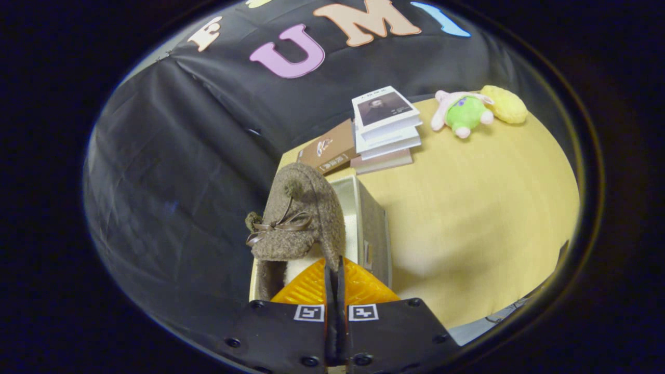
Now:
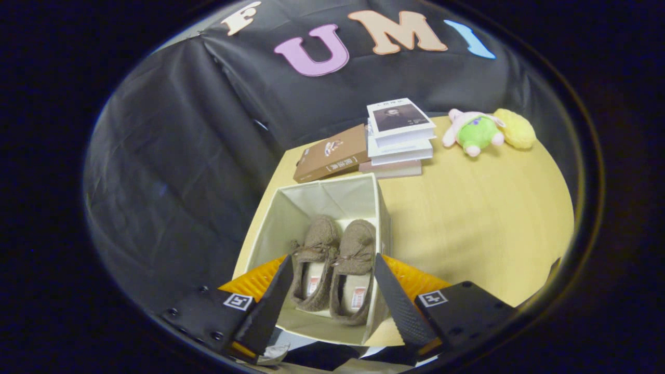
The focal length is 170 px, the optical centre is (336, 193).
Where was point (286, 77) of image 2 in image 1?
[268, 83]
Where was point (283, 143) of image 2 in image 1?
[280, 147]
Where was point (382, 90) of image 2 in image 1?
[365, 80]
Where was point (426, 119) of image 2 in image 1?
[409, 107]
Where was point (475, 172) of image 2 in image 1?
[468, 153]
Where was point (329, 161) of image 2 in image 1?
[321, 161]
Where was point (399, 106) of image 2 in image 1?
[383, 96]
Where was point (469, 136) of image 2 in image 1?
[457, 118]
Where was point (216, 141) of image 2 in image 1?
[213, 156]
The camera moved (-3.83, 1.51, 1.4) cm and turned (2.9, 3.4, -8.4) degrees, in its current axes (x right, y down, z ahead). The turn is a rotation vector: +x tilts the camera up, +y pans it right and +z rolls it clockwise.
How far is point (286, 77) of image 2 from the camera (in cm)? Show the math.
Same point in image 1: (268, 83)
Lens distortion: too large to triangulate
Estimated depth ≈ 62.7 cm
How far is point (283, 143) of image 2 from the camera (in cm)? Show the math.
Same point in image 1: (280, 147)
Lens distortion: too large to triangulate
Estimated depth ≈ 94.1 cm
